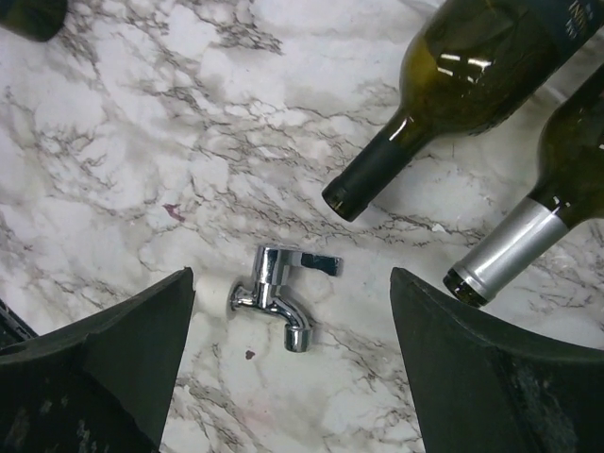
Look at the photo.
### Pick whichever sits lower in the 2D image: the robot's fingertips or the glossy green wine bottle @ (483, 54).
the robot's fingertips

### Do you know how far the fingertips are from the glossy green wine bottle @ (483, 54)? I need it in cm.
16

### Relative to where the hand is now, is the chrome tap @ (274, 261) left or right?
left

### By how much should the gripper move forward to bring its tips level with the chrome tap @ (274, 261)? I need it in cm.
8

